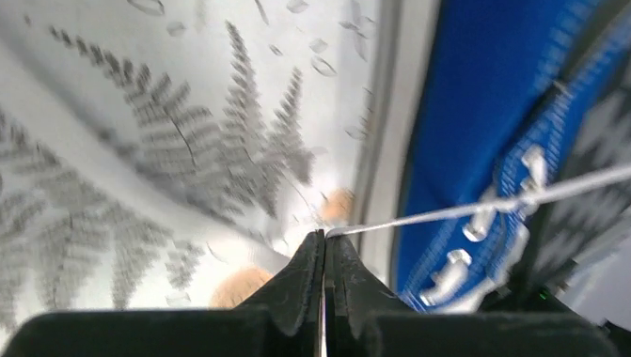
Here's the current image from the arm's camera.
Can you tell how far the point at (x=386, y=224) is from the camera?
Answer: 17.5 centimetres from the camera.
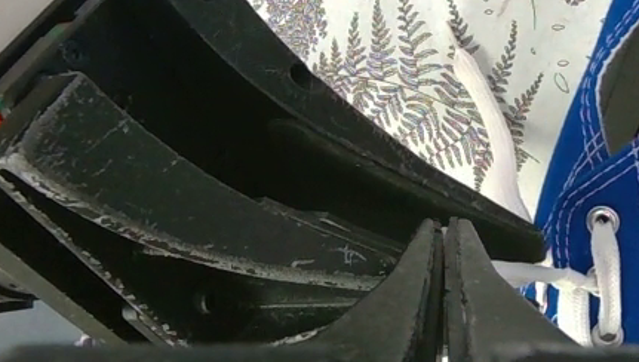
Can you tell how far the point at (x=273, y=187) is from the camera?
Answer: 17.9 centimetres from the camera.
